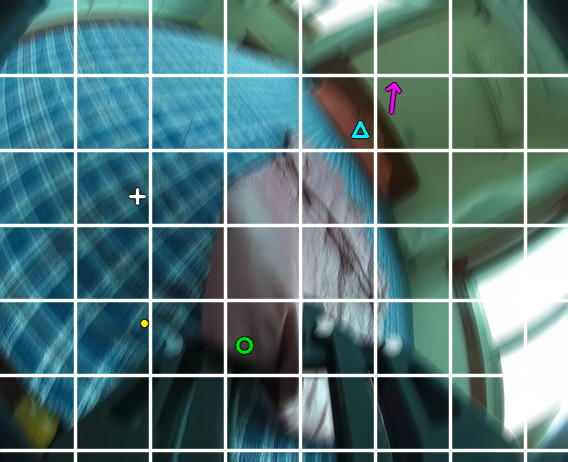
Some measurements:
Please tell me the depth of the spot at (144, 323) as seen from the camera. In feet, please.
0.5 feet
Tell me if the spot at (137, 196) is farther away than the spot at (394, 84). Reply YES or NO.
NO
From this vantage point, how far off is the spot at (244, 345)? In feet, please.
0.2 feet
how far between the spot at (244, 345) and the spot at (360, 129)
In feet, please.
5.4 feet
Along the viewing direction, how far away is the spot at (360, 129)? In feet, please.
4.6 feet
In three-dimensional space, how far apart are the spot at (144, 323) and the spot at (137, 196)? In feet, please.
0.4 feet
